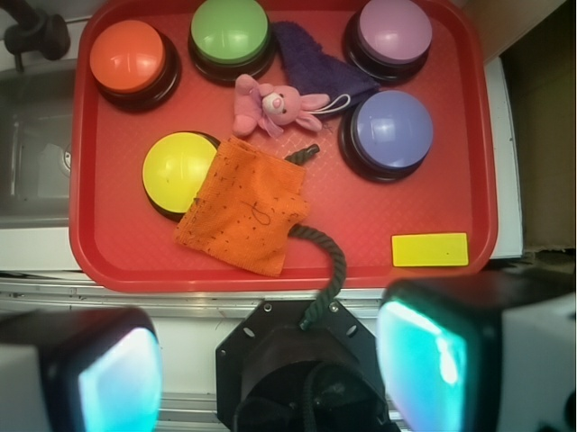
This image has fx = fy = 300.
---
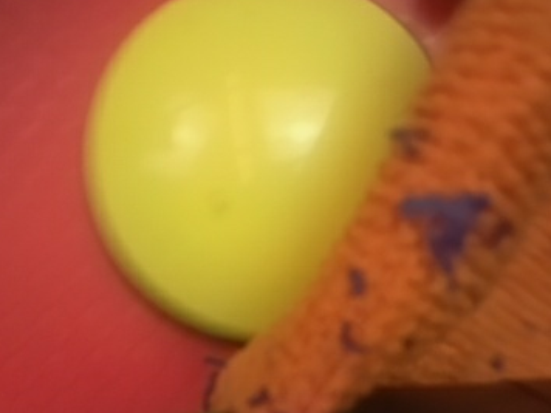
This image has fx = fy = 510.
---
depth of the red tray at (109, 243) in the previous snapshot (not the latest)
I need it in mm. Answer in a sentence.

The camera depth at the red tray at (109, 243) in the previous snapshot (not the latest) is 281 mm.

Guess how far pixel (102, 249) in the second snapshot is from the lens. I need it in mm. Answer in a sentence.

Looking through the camera, pixel (102, 249) in the second snapshot is about 140 mm away.

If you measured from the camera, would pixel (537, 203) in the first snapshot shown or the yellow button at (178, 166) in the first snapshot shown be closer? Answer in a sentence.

For pixel (537, 203) in the first snapshot shown versus the yellow button at (178, 166) in the first snapshot shown, closer to the camera is the yellow button at (178, 166) in the first snapshot shown.

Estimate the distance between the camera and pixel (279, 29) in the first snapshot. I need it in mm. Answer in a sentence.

The image puts pixel (279, 29) in the first snapshot at a depth of 279 mm.

